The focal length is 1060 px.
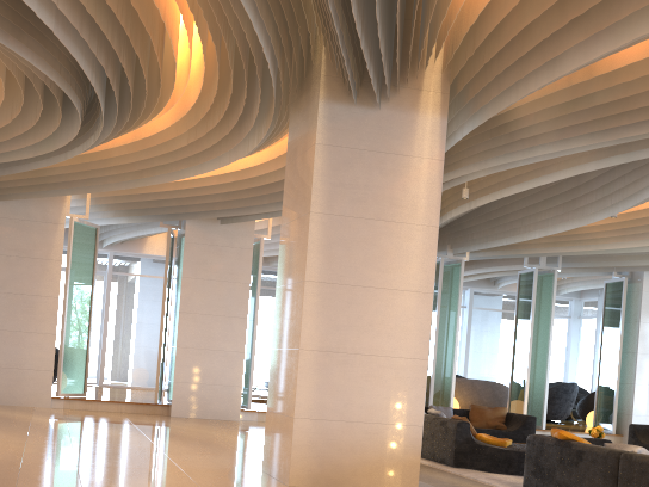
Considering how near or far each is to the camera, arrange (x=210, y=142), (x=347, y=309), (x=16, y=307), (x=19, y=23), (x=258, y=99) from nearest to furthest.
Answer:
(x=19, y=23) < (x=347, y=309) < (x=258, y=99) < (x=210, y=142) < (x=16, y=307)

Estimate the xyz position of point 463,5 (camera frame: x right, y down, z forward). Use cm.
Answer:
(117, -198, 919)

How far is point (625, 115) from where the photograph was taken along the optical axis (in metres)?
10.1

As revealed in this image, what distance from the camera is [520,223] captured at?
17.6 meters

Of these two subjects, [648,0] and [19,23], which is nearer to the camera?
[648,0]

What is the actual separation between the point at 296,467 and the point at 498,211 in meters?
9.35

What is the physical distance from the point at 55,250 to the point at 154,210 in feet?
6.16

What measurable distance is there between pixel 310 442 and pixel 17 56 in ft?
14.0

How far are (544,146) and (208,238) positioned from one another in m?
9.08

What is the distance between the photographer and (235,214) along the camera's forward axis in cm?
1785

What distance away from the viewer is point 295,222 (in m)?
10.3

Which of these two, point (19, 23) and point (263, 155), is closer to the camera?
point (19, 23)

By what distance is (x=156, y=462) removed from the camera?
1063 cm

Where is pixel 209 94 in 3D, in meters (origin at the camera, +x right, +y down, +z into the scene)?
(-1.27, -1.62, 11.96)

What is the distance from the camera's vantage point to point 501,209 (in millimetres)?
17734

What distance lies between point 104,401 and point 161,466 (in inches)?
342

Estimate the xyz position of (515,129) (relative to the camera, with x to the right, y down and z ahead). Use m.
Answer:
(2.01, -1.18, 11.34)

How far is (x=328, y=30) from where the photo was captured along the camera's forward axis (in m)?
8.58

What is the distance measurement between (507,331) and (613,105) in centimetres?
1914

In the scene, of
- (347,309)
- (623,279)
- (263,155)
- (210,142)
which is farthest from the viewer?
(623,279)

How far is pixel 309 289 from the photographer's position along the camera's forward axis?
379 inches

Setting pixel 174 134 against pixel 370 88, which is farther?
pixel 174 134

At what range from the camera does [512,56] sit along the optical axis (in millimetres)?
8769
